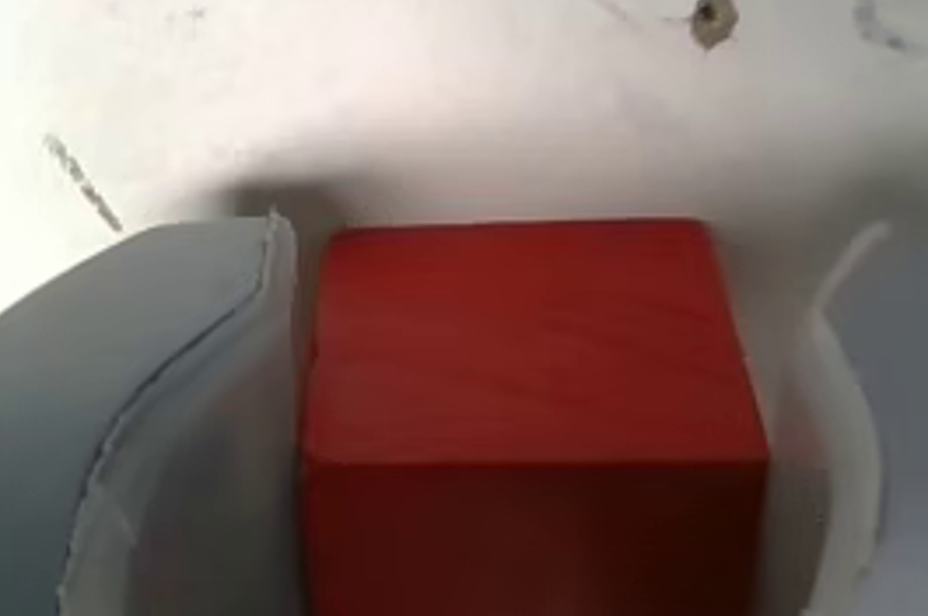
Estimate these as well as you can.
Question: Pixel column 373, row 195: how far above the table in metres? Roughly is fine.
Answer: 0.00

